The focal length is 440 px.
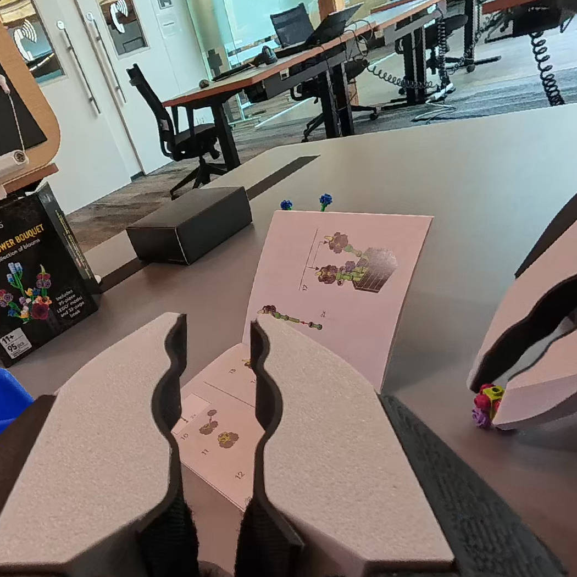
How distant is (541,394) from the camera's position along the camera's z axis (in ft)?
0.63

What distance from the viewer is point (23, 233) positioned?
395 mm

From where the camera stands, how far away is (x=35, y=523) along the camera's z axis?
5.8 cm

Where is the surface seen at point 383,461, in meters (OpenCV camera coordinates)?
(0.016, 0.031, 0.078)

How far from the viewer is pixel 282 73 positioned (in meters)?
2.62

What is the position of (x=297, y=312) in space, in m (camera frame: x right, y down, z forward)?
(0.003, 0.019, 0.302)

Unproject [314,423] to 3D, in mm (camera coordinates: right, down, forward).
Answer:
(4, 27, 85)

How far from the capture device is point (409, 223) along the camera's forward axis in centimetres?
26.6

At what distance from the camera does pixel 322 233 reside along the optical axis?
30.2cm

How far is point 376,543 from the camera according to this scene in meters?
0.06

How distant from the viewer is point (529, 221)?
41.0cm

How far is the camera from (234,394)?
28.4cm
